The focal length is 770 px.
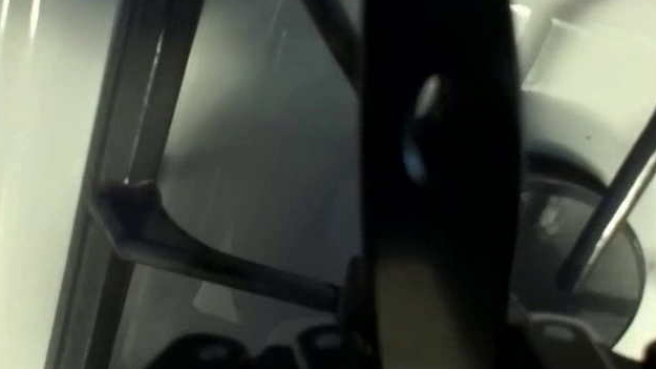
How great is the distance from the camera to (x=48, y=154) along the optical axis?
215 millimetres

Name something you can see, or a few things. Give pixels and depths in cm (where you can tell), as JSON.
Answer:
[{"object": "black handle", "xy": [441, 47]}, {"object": "stove grate", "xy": [168, 68], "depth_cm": 20.3}]

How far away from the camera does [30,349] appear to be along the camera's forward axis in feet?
0.810

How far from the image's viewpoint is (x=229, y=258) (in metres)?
0.211

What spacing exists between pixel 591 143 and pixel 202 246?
123mm

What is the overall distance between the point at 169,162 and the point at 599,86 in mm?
129

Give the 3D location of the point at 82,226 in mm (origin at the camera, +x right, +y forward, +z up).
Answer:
(-73, 223, -12)

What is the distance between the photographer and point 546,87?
0.233 metres

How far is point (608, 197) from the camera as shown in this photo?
0.197 m

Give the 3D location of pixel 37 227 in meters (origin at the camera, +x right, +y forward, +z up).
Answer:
(-0.088, 0.226, -0.013)

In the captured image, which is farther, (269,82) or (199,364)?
(269,82)

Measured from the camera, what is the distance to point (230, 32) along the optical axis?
0.211 metres

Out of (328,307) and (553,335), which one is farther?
(328,307)

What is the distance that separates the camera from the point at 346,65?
0.587ft

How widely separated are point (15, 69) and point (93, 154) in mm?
30

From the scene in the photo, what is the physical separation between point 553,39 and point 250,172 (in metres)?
0.096

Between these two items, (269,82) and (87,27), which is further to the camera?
(269,82)

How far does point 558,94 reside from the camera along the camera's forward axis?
0.234 metres
